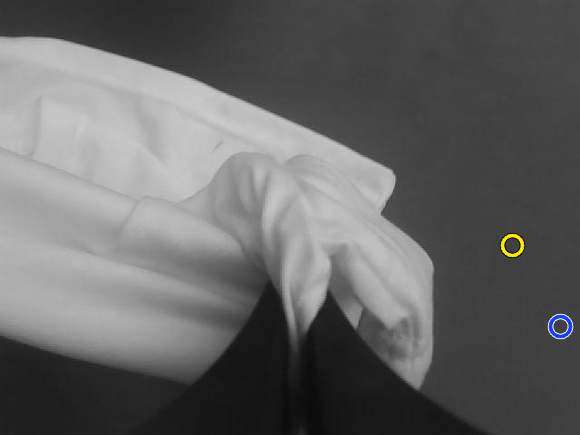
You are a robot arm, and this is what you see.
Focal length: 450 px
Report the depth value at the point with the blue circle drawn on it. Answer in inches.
11.0 in

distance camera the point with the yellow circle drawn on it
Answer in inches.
11.4 in

